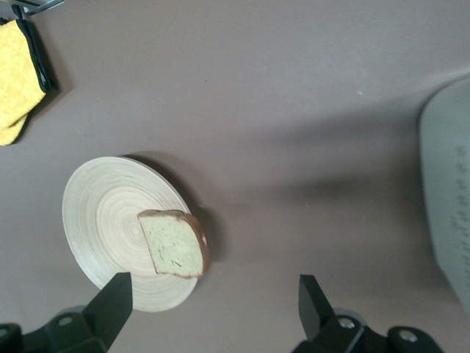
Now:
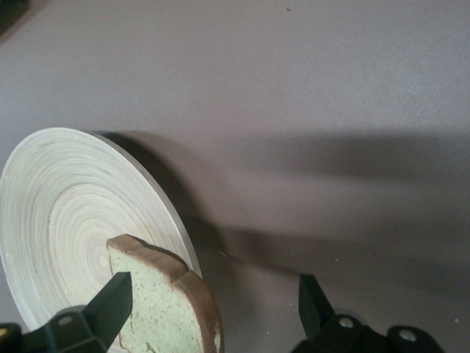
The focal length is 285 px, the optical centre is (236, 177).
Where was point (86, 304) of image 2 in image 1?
[129, 260]
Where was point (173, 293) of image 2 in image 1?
[179, 223]
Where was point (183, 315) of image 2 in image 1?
[186, 232]
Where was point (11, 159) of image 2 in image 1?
[69, 182]
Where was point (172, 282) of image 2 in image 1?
[178, 218]
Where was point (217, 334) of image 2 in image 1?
[203, 236]
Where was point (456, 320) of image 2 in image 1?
[306, 205]
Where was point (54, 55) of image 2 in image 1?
[82, 116]
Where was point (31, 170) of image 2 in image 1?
[82, 186]
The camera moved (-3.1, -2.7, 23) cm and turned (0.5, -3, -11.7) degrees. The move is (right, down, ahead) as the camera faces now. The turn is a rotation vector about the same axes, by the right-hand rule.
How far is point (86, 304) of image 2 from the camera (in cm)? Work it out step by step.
Same point in image 1: (129, 260)
Lens distortion: small
Corrected for the turn = (129, 260) rotated by (-0.5, 3, 11.7) degrees = (131, 240)
Parallax in y = 240 − 304 = -64 px
Pixels from centre = 240 − 177 = 63 px
Depth = (focal length × move down − pixels from centre × move ahead) ÷ parallax = (285 × (-2.7) − 63 × 23) ÷ (-64) = (-769.5 − 1449) ÷ (-64) = -2218.5 ÷ (-64) = 34.7 cm
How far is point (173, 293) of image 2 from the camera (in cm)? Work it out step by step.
Same point in image 1: (179, 223)
Lens distortion: small
Corrected for the turn = (179, 223) rotated by (-0.5, 3, 11.7) degrees = (186, 214)
Parallax in y = 214 − 293 = -79 px
Pixels from centre = 214 − 177 = 37 px
Depth = (focal length × move down − pixels from centre × move ahead) ÷ parallax = (285 × (-2.7) − 37 × 23) ÷ (-79) = (-769.5 − 851) ÷ (-79) = -1620.5 ÷ (-79) = 20.5 cm
